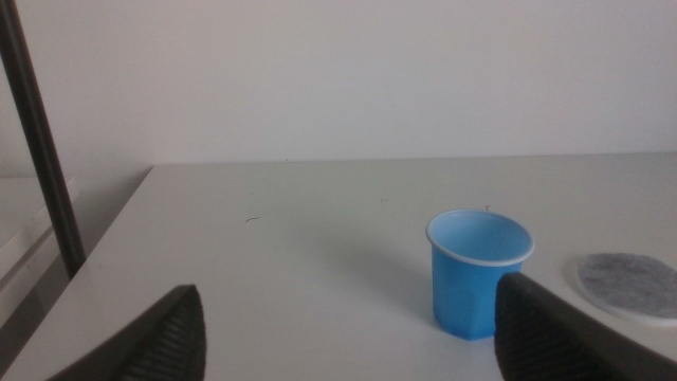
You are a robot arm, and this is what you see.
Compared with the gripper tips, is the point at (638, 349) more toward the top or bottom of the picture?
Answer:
The point at (638, 349) is nearer the bottom of the picture than the gripper tips.
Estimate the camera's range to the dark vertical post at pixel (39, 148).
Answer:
Roughly 15 inches.
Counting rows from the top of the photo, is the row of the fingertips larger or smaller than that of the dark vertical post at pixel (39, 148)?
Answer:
The row number is larger for the fingertips.
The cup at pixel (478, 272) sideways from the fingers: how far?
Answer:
Estimate: 3 inches to the right.
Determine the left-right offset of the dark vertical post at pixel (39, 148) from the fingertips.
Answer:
10 inches to the left, approximately.
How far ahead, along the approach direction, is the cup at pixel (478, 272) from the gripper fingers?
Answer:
Approximately 7 inches.
